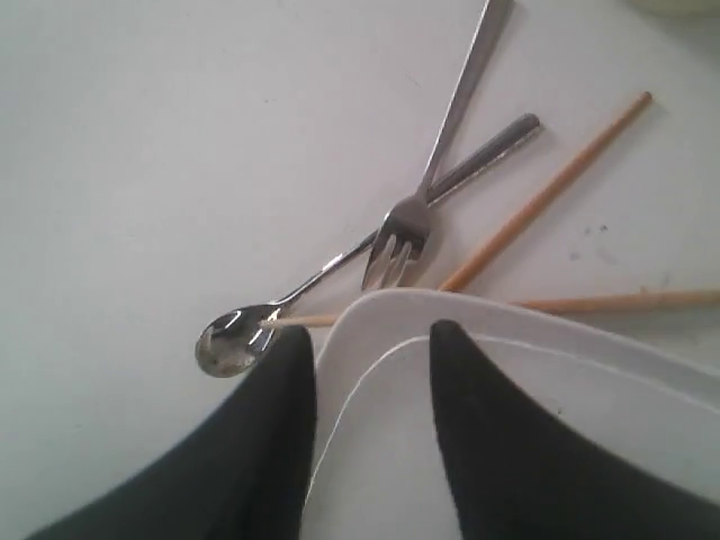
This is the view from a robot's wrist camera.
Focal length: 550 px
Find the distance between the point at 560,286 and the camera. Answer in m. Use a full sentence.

The point at 560,286 appears at a camera distance of 0.268 m.

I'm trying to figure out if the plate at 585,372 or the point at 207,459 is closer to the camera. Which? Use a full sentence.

Out of the plate at 585,372 and the point at 207,459, closest to the camera is the point at 207,459.

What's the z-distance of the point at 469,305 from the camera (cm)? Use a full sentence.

Measured from the camera, the point at 469,305 is 27.0 cm away.

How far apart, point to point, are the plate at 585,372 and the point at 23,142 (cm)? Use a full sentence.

The vector from the plate at 585,372 to the point at 23,142 has a length of 31.8 cm.

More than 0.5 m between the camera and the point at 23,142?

No.

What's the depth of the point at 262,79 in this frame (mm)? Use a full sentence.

The z-distance from the camera to the point at 262,79 is 297 mm.

